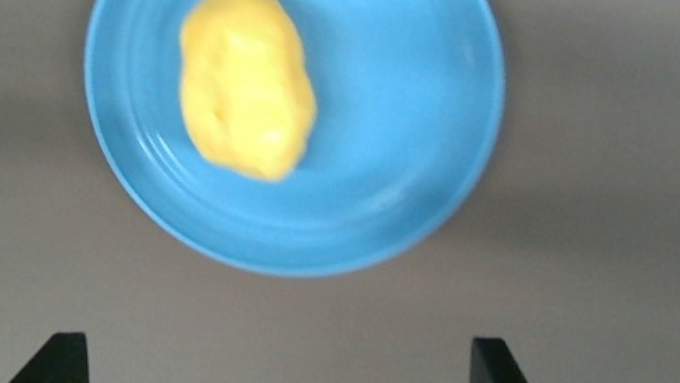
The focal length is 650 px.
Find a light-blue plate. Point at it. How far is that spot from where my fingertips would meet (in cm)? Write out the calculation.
Where the fingertips would meet: pixel (285, 350), depth ≈ 16.4 cm
Light-blue plate: pixel (388, 10), depth ≈ 31.2 cm
Forward = object depth - fingertip depth = 31.2 - 16.4 = 14.8 cm
Right of the fingertips ≈ 4.0 cm
Down from the fingertips ≈ -10.9 cm
Distance = √(forward² + right² + down²) = √(14.8² + 4.0² + (-10.9)²) = 18.8 cm
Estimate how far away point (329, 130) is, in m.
0.332
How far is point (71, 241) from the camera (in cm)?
36.5
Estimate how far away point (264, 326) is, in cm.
37.9
